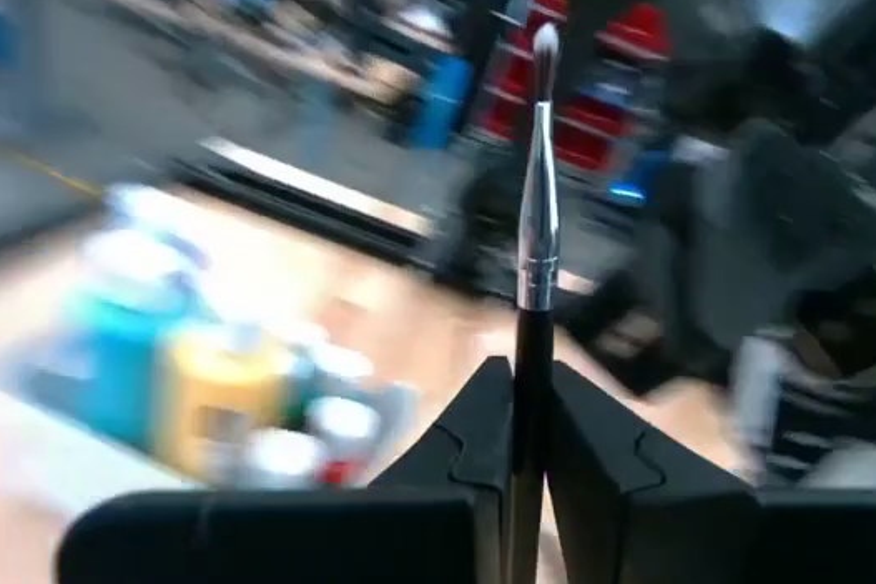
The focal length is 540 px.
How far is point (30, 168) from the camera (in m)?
2.064
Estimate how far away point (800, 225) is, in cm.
16.9
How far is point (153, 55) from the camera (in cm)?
367.2
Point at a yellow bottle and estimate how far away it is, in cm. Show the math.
Location: (225, 383)
Opposite edges: (167, 396), (284, 411)
Apparent size = √((284 - 167)² + (411 - 396)²) = 118 px
True size ≈ 5.4 cm
Depth = focal length × true size / apparent size = 540 × 5.4 / 118 = 24.7 cm
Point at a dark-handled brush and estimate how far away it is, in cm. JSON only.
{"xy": [537, 220], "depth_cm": 9.1}
